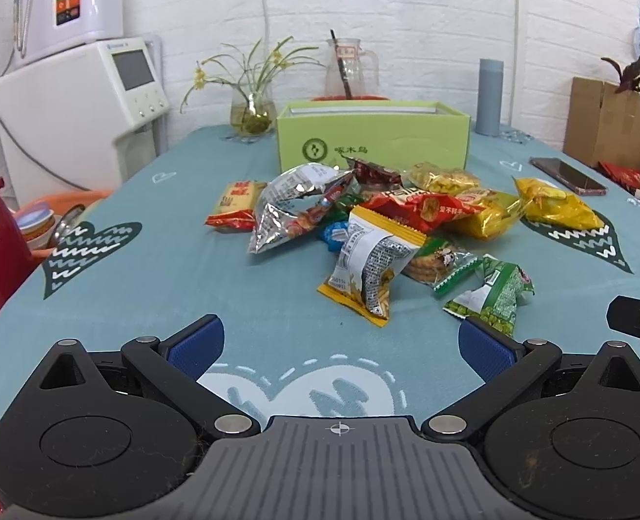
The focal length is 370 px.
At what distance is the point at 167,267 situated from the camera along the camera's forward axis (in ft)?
1.115

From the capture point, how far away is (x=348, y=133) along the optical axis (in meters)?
0.489

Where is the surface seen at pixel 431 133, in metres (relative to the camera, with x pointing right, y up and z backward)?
(0.161, 0.182, -0.485)

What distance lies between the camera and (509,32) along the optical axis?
753 mm

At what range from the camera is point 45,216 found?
617 mm

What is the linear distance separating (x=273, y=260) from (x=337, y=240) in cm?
6.9

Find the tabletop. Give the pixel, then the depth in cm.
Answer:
(142, 279), 32.5 cm

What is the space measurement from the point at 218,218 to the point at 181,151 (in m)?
0.423

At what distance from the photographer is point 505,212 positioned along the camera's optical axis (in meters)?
0.310

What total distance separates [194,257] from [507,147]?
648 mm

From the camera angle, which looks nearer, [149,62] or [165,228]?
[165,228]

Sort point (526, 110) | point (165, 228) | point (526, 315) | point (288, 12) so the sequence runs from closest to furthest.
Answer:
point (526, 315) < point (165, 228) < point (288, 12) < point (526, 110)

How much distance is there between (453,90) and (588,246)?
69.0 cm

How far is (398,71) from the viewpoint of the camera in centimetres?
83.8

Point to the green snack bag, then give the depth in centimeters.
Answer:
(493, 301), 24.2 centimeters

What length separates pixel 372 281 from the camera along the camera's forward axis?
25.8 cm

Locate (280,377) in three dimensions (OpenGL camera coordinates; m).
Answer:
(-0.026, -0.077, -0.228)

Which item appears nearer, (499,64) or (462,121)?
(462,121)

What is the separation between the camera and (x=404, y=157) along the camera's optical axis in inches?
19.97
